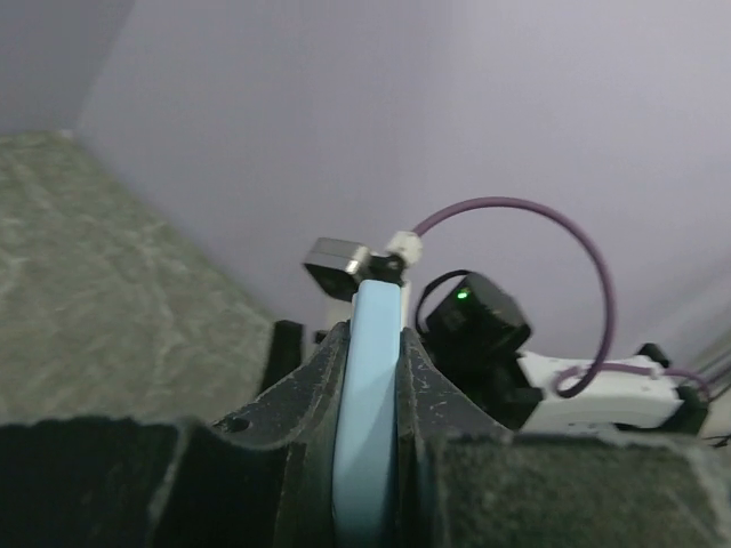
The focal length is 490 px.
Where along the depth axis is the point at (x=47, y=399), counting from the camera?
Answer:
Around 50.1cm.
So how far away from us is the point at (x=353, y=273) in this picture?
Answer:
About 29.4cm from the camera.
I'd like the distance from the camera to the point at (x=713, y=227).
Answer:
The camera is 70.5cm from the point at (x=713, y=227).
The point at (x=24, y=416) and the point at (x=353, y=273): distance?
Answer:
38.4cm or so.
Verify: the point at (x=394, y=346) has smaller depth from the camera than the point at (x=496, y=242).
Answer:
yes
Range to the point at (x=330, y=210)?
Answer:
Approximately 78.7cm.
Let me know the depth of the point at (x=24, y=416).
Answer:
I'd say 47.6cm.
